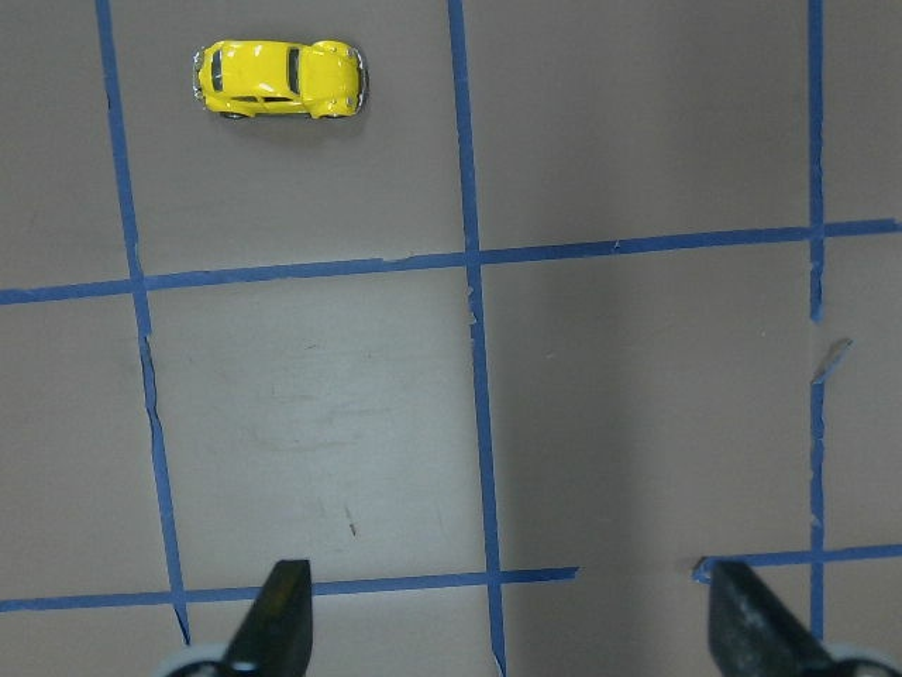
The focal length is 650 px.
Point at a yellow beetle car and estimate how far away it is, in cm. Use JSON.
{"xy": [279, 78], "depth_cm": 42.2}
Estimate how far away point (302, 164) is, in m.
0.46
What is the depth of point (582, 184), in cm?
45.7
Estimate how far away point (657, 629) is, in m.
0.50
